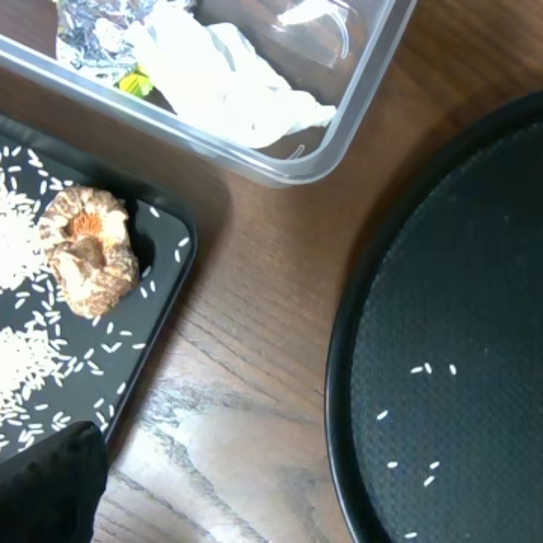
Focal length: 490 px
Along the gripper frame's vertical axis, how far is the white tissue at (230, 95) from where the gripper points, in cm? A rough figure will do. For the arm to point straight at the white tissue at (230, 95), its up/down shift in the gripper's own frame is 4 cm up.
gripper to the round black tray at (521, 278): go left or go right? Right, judging by the image.
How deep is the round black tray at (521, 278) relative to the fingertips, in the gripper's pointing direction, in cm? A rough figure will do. Close to 18 cm.
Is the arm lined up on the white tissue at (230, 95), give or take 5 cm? no
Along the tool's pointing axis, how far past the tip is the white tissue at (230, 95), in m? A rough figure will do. Roughly 0.19 m.
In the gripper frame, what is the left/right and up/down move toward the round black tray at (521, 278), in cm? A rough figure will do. Move 11 cm to the right and 6 cm down.
